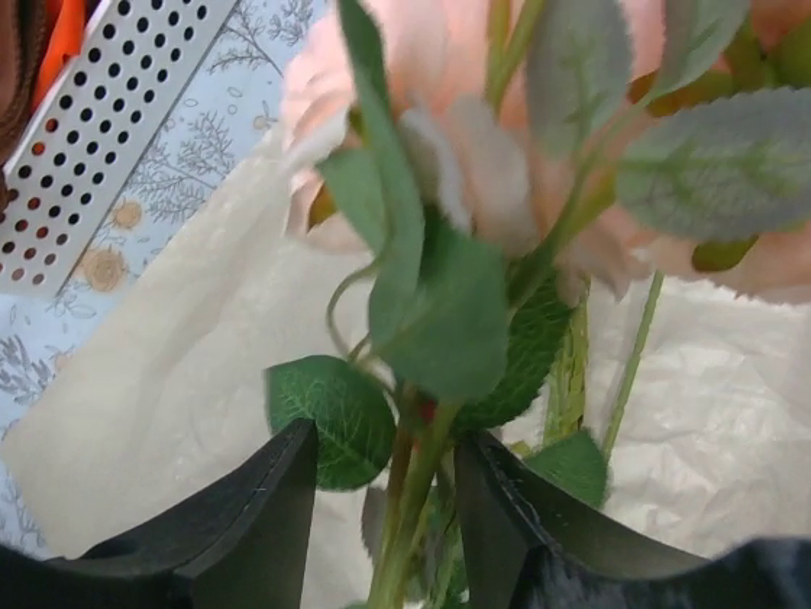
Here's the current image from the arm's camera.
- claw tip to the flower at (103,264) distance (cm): 33
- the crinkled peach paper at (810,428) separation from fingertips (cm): 23
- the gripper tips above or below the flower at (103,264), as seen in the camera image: below
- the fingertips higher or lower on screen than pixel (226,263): lower
